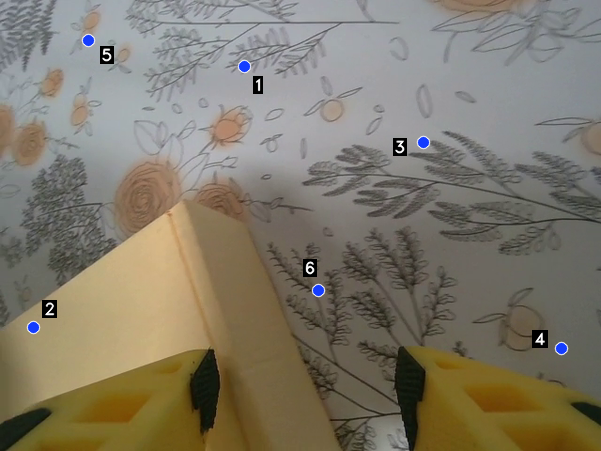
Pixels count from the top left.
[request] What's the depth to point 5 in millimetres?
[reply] 215
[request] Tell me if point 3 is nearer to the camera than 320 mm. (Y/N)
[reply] Y.
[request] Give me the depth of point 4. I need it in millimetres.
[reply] 104
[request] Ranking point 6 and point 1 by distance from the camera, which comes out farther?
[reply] point 1
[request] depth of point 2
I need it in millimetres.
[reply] 138
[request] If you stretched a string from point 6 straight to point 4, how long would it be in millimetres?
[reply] 76
